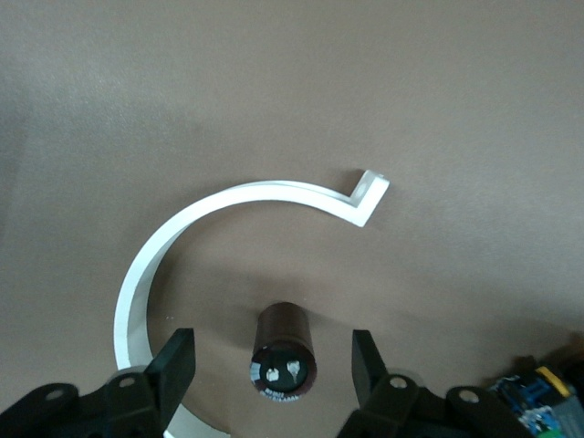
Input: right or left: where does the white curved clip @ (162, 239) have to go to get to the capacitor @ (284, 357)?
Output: Right.
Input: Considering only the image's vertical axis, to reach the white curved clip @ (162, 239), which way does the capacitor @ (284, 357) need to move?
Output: Up.
